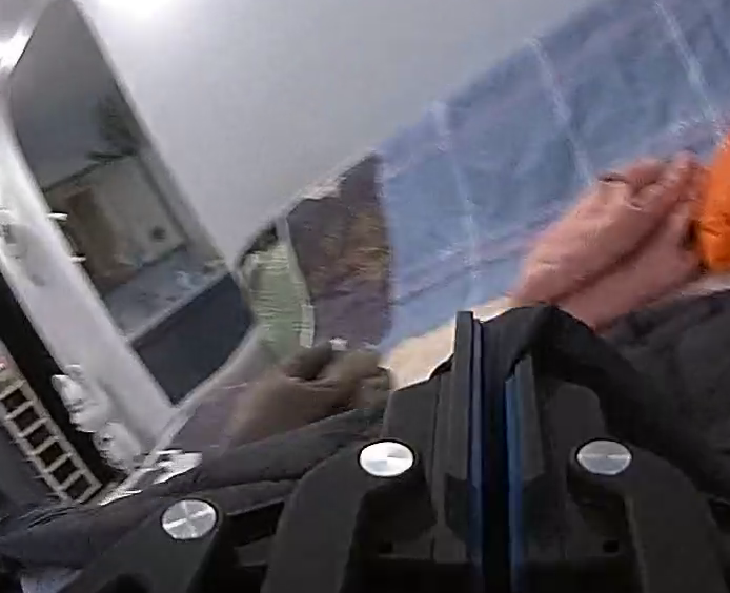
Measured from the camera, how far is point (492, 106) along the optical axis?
1.52m

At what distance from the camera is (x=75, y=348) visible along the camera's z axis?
12.255 ft

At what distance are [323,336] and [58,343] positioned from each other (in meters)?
2.62

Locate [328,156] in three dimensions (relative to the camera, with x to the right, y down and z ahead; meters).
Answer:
(-0.119, -0.436, 2.008)

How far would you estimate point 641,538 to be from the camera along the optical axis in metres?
0.07

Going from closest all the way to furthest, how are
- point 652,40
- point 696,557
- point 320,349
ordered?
point 696,557
point 320,349
point 652,40

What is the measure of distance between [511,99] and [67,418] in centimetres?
373.3

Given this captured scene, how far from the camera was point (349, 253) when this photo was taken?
1873 millimetres

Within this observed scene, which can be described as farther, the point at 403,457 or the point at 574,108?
the point at 574,108

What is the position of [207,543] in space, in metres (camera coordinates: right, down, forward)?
(-0.020, 0.030, 0.073)

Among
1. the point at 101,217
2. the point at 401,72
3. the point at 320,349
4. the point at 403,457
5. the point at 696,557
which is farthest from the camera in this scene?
the point at 101,217

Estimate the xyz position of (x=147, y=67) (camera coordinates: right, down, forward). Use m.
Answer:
(-0.868, -0.828, 2.294)

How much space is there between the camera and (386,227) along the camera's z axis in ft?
5.76

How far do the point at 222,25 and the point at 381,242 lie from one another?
0.95m

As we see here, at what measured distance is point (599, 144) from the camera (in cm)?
131.3

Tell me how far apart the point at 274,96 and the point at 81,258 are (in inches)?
84.85

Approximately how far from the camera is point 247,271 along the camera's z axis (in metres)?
2.23

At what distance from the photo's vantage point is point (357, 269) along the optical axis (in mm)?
1855

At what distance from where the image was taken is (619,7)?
1.28 m

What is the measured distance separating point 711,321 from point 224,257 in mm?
2214

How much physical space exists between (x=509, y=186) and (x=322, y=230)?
0.67 m

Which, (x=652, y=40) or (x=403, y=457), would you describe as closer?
(x=403, y=457)

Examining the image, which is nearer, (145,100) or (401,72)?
(401,72)
